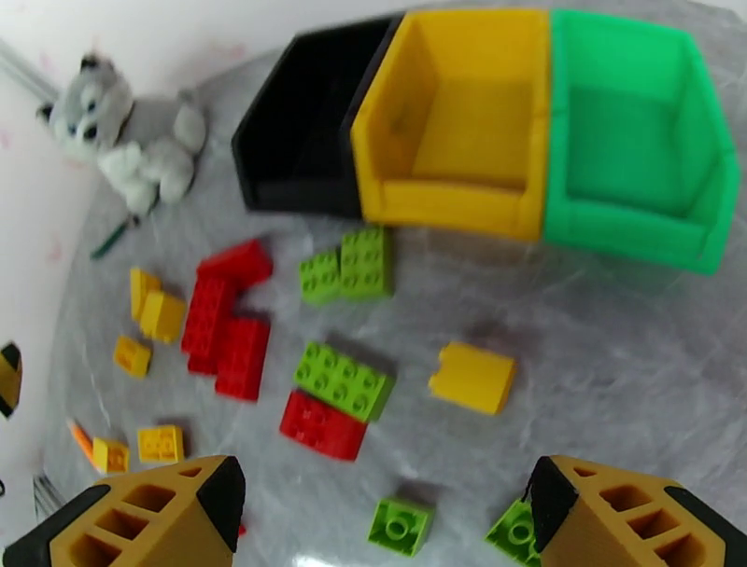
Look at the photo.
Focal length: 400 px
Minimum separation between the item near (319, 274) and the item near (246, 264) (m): 0.039
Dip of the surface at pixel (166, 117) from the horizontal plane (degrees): 87
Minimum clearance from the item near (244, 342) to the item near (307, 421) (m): 0.039
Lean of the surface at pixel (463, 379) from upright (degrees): 89
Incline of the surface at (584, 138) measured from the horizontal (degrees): 0
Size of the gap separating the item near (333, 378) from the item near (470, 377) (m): 0.032
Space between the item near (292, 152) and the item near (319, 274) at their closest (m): 0.026
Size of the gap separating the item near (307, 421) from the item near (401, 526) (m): 0.038
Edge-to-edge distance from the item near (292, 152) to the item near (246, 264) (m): 0.027
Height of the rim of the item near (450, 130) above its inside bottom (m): 0.076
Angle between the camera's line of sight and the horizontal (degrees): 59
